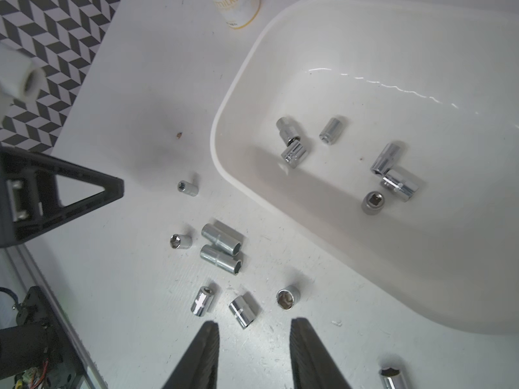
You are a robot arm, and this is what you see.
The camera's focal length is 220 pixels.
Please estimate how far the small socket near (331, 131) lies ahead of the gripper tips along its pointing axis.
Roughly 152 mm ahead of the tips.
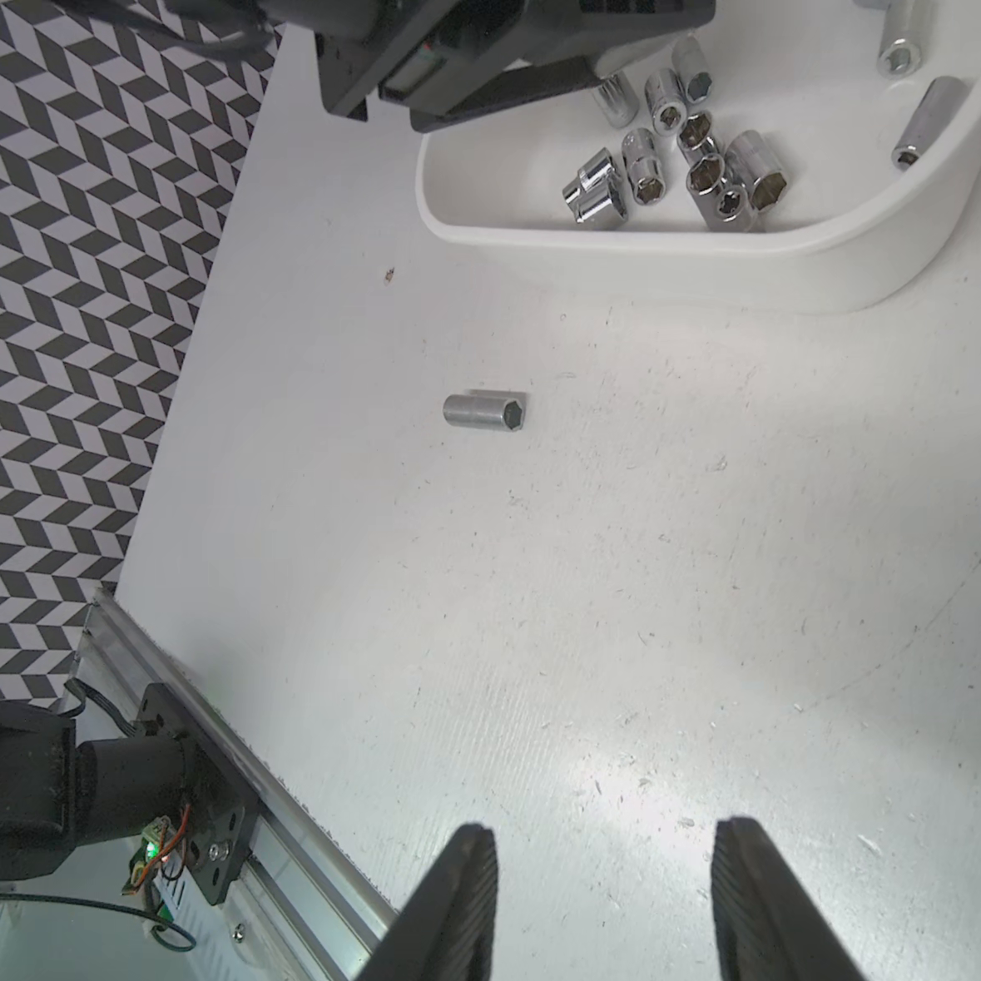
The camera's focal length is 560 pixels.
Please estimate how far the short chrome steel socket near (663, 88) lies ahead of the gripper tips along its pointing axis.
Roughly 250 mm ahead of the tips.
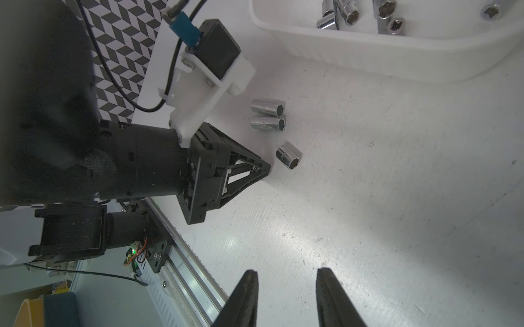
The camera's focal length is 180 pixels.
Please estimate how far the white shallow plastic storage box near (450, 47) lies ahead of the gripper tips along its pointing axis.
Roughly 58 mm ahead of the tips.
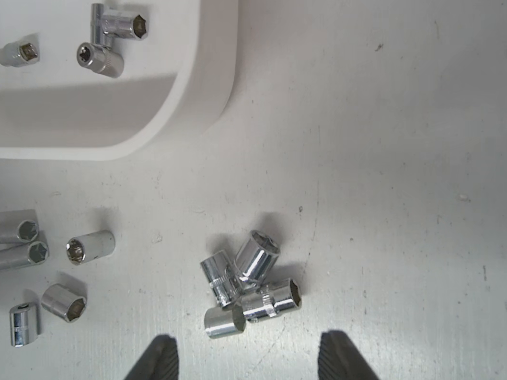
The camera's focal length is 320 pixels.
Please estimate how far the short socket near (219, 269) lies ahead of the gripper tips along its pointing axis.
Roughly 69 mm ahead of the tips.
